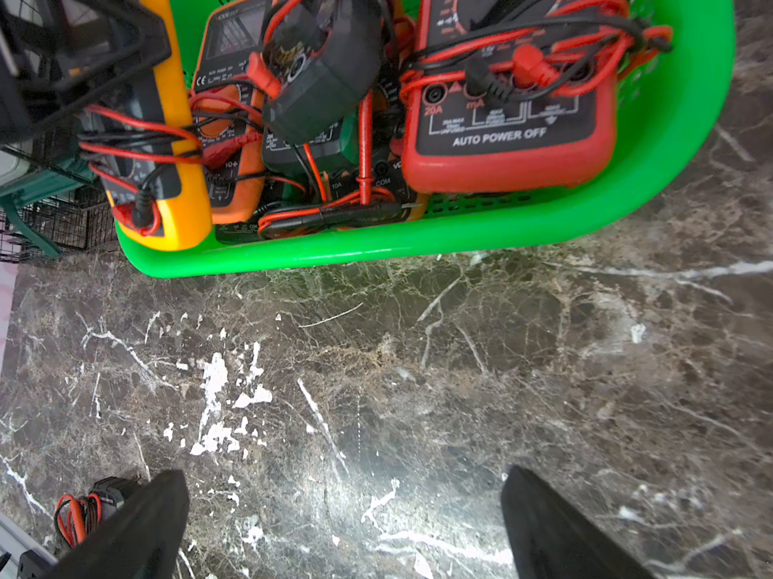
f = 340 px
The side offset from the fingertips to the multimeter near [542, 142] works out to 8.0 cm to the right.
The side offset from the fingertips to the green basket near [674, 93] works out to 12.9 cm to the right.
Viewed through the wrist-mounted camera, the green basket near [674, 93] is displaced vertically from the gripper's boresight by 9.7 cm up.
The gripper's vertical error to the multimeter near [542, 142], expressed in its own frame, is 8.0 cm up.
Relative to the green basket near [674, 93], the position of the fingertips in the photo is lower.
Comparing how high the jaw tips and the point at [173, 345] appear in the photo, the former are lower.
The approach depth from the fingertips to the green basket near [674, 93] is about 9.0 cm.
